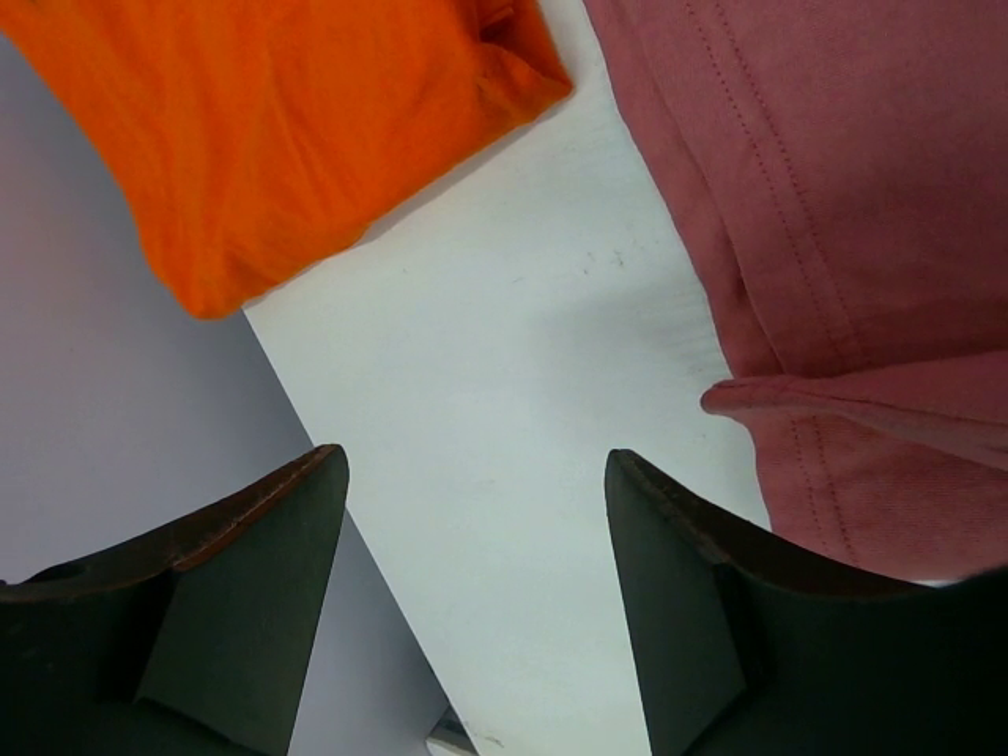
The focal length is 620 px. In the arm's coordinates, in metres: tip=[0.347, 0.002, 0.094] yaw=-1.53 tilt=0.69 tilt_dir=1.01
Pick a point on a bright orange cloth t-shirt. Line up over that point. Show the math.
Bright orange cloth t-shirt: pixel (257, 126)
Spot straight below the gripper: (618, 339)
Offset right in the image ~ -0.144 m
Offset up in the image ~ 0.060 m
Image right, in the arm's axes = (cos(yaw), sin(yaw)) = (cos(-1.53), sin(-1.53)) = (0.041, -0.999)
Image up, in the arm's axes = (-sin(yaw), cos(yaw)) = (0.999, 0.041)
Move = offset right * image right + offset up * image up = -0.144 * (0.041, -0.999) + 0.060 * (0.999, 0.041) = (0.054, 0.146) m
Target = tip + move = (0.347, 0.002) + (0.054, 0.146) = (0.401, 0.148) m
Length of the move = sqrt(0.054**2 + 0.146**2) = 0.156 m
Already lined up (within 0.02 m)? 0.156 >= 0.02, so no
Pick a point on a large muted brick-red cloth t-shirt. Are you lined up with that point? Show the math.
Large muted brick-red cloth t-shirt: pixel (824, 140)
Spot straight below the gripper: (618, 339)
Offset right in the image ~ 0.050 m
Offset up in the image ~ 0.068 m
Image right, in the arm's axes = (cos(yaw), sin(yaw)) = (cos(-1.53), sin(-1.53)) = (0.041, -0.999)
Image up, in the arm's axes = (-sin(yaw), cos(yaw)) = (0.999, 0.041)
Move = offset right * image right + offset up * image up = 0.050 * (0.041, -0.999) + 0.068 * (0.999, 0.041) = (0.070, -0.047) m
Target = tip + move = (0.347, 0.002) + (0.070, -0.047) = (0.417, -0.045) m
Length of the move = sqrt(0.070**2 + (-0.047)**2) = 0.084 m
Lined up (within 0.02 m)? 0.084 >= 0.02, so no
